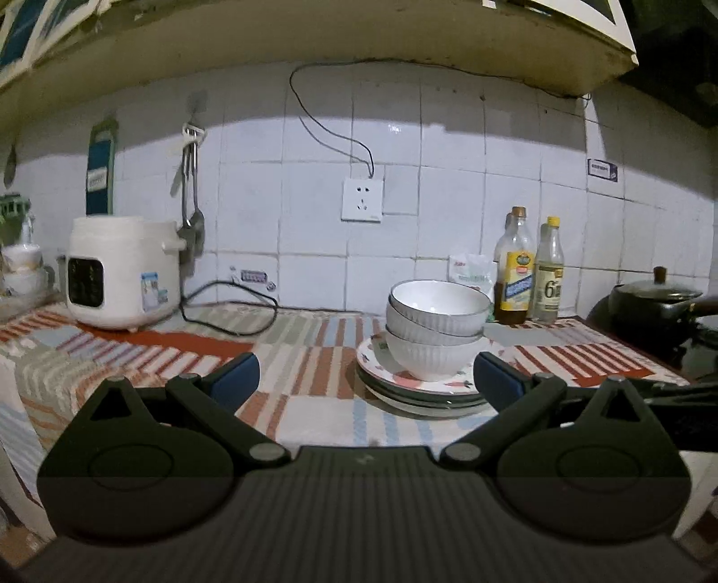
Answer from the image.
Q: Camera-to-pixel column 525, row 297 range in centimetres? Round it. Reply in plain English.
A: Around 69 cm.
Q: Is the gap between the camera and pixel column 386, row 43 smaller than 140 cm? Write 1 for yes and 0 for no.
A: 1
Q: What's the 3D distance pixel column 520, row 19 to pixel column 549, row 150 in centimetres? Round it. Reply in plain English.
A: About 37 cm apart.
